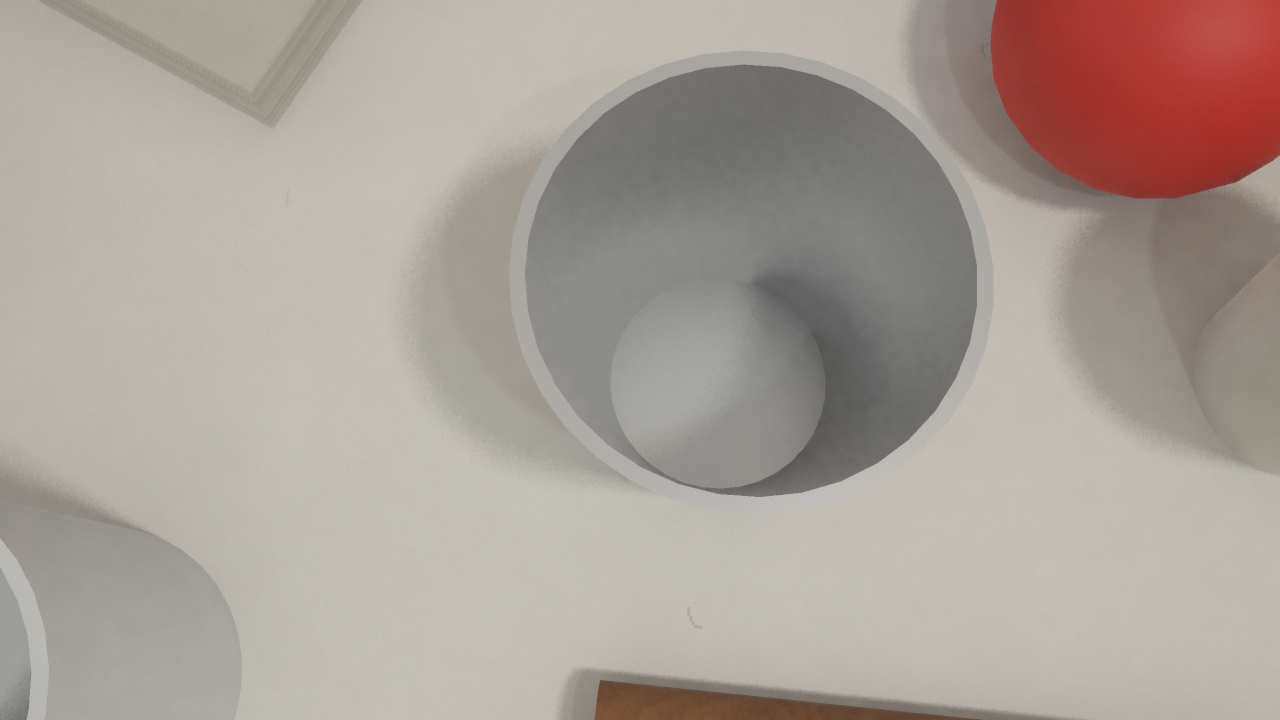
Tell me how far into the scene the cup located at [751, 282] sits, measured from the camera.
The camera is 0.313 m from the cup located at [751, 282].

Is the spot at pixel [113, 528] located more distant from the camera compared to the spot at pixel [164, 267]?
Nope

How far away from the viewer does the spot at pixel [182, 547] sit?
About 0.302 m from the camera.

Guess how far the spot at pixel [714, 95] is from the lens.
I'd estimate 0.234 m.

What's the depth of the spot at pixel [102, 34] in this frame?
That's 0.335 m.

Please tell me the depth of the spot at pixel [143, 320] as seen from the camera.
The spot at pixel [143, 320] sits about 0.316 m away.

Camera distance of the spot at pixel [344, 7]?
0.331 m.

